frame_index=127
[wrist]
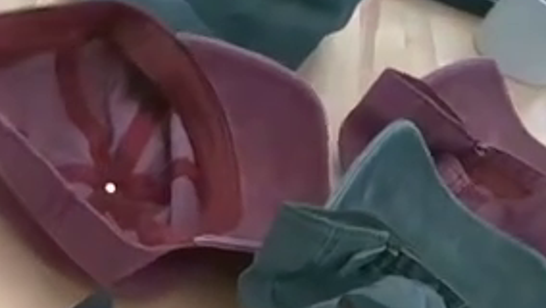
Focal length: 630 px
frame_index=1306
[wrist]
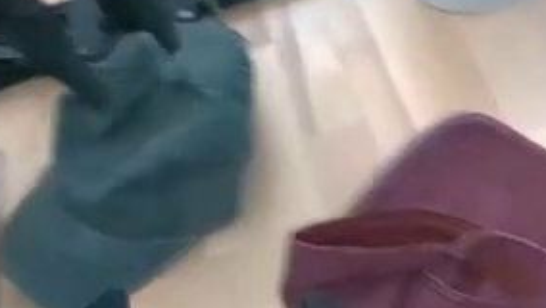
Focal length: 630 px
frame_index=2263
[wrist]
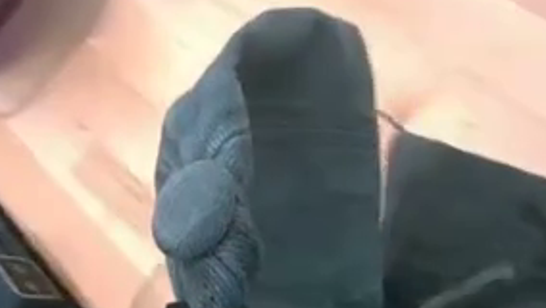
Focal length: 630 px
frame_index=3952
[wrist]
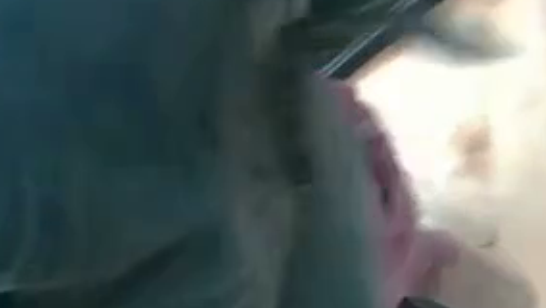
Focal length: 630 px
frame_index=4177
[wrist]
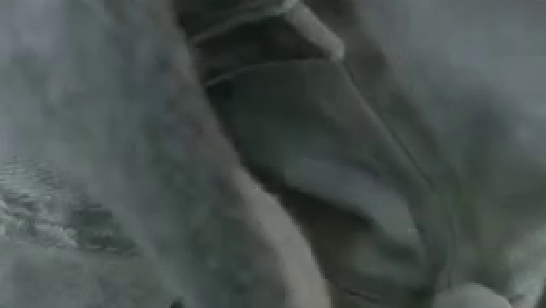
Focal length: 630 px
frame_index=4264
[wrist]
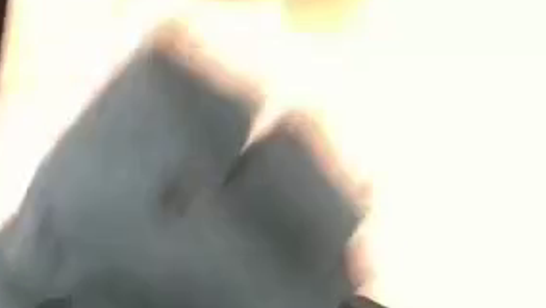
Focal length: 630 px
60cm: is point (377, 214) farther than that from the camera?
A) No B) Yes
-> A
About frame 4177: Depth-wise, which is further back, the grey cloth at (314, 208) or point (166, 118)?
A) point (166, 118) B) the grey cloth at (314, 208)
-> B
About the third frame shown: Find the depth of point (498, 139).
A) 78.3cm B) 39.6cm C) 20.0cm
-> B
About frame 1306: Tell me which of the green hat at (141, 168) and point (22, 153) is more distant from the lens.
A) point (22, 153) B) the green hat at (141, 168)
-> A
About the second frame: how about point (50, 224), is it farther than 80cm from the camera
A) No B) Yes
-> A
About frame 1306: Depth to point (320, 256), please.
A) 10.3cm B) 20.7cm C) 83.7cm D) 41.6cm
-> D
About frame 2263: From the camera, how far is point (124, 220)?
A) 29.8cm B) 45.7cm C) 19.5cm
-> B
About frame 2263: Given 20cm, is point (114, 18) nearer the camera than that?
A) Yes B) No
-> B
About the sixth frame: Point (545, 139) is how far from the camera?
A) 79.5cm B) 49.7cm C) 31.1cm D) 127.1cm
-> C
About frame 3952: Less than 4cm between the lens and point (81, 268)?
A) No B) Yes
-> A
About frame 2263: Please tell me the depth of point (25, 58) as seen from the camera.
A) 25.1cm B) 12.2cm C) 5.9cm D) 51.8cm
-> D
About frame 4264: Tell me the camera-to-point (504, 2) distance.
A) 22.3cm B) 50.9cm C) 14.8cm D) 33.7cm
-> D
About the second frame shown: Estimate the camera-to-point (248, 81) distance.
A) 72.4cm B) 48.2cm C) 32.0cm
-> B
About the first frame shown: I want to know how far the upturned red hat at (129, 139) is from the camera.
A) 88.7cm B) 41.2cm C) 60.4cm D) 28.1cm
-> B
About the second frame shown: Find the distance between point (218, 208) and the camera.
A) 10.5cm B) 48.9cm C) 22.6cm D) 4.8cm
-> B
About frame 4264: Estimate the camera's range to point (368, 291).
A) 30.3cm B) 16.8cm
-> A
